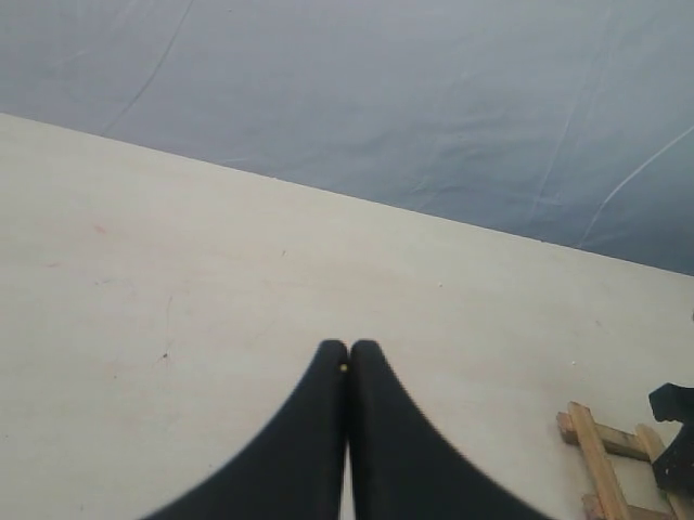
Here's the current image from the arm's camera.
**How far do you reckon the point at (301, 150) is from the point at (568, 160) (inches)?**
distance from the point at (301, 150) to the point at (568, 160) is roughly 16.0 in

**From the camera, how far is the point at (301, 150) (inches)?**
Measured from the camera, the point at (301, 150) is 28.9 in away.

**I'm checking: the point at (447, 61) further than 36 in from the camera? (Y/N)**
N

